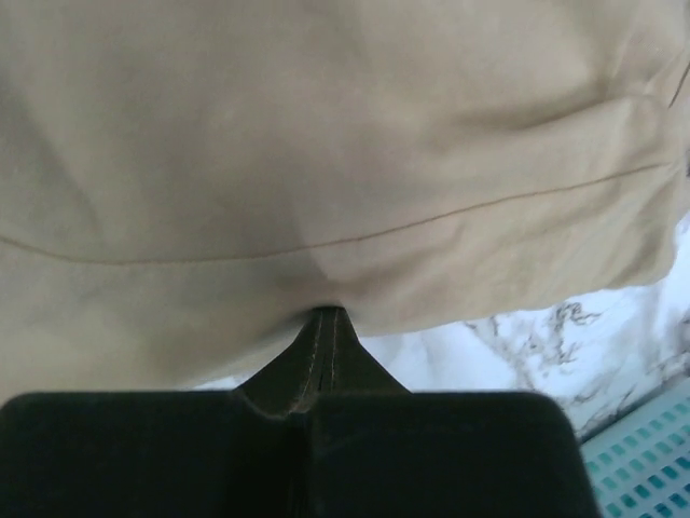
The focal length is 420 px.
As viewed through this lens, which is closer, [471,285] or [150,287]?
[150,287]

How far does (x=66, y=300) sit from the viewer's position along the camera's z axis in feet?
0.412

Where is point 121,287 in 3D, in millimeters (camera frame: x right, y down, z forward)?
(-70, 8, 129)

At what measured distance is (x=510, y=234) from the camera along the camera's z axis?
0.169 meters

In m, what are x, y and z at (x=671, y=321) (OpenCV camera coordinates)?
(0.204, 0.038, 0.264)

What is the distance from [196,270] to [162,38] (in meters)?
0.066

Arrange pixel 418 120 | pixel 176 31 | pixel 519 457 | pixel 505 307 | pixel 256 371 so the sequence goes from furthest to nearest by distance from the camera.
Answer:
pixel 505 307, pixel 256 371, pixel 418 120, pixel 176 31, pixel 519 457

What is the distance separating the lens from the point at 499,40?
0.126 meters

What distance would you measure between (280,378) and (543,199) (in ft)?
0.420

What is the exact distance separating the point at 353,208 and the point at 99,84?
7.7cm

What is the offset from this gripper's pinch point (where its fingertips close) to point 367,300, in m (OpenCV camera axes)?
(0.013, -0.005, 0.012)

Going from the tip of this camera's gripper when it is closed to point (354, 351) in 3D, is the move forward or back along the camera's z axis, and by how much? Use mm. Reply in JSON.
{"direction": "back", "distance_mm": 46}

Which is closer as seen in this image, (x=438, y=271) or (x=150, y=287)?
(x=150, y=287)

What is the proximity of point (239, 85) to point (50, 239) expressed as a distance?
2.65 inches

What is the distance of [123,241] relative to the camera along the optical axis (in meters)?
0.122

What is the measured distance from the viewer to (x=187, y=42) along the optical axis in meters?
0.101

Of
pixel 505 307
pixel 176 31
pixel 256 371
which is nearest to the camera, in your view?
pixel 176 31

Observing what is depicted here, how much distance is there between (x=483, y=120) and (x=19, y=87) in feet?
0.418

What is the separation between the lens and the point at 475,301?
185 mm

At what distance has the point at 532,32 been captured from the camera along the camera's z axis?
128mm

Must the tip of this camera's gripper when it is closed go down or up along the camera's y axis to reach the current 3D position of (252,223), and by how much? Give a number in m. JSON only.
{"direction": "up", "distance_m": 0.031}

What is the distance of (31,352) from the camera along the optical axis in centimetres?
13.1

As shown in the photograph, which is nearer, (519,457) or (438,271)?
(519,457)

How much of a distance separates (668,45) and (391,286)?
12.8 cm

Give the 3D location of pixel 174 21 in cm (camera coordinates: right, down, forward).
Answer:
(-4.1, -5.6, 9.8)

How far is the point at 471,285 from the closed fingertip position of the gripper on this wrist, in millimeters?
65

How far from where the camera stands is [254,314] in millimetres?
149
